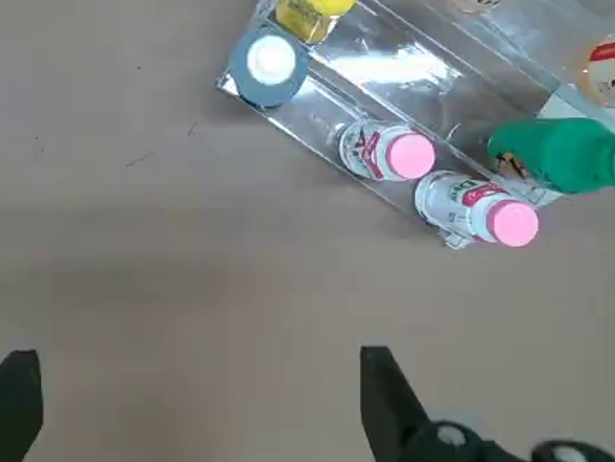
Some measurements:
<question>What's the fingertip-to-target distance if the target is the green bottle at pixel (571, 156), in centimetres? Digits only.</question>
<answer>39.8</answer>
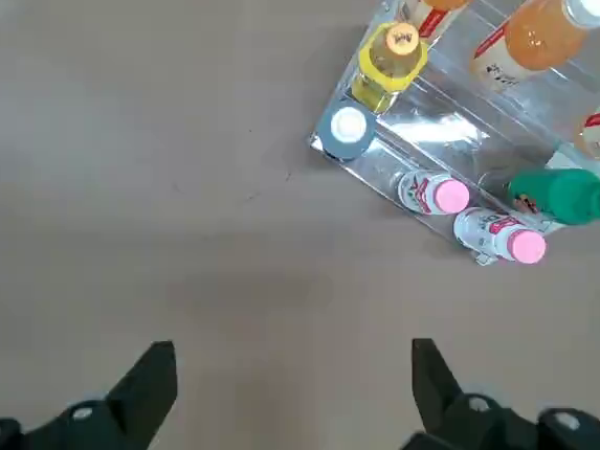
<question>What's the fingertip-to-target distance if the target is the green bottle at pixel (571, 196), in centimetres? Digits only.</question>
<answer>39.8</answer>
